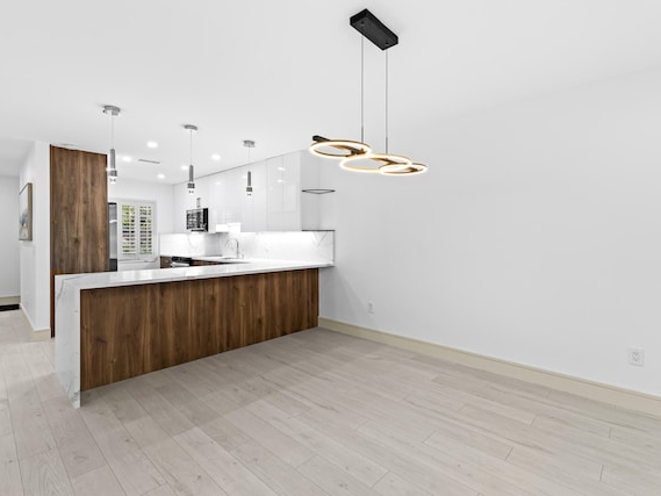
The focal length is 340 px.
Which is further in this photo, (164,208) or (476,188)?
(164,208)

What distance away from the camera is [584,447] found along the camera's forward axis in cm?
205

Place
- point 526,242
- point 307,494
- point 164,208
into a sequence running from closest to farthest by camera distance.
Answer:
point 307,494 → point 526,242 → point 164,208

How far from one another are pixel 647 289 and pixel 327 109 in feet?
10.0

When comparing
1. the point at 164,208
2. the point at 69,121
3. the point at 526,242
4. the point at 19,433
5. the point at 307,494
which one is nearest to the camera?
the point at 307,494

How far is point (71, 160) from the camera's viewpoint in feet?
15.4

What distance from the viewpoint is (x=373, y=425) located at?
2.31 m

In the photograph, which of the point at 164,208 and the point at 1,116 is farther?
the point at 164,208

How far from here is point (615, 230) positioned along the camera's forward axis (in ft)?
8.59

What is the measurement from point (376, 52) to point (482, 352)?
2.83 m

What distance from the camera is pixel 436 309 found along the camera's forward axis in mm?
3671

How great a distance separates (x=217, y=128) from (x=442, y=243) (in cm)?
282

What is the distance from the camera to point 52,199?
14.7ft

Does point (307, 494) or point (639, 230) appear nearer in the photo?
point (307, 494)

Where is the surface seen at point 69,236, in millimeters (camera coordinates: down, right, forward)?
(-156, -3487, 4638)

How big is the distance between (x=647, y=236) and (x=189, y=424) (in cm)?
356

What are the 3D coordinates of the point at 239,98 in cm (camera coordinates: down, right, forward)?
(-135, -81, 309)

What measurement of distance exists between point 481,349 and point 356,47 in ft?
9.50

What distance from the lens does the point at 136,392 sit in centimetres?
284

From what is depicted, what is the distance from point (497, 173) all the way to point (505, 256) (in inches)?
31.2

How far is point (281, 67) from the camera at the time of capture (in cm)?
255

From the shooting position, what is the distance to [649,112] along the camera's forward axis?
2.47 meters

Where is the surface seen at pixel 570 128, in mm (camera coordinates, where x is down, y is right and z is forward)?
(-1004, 2019, 2811)
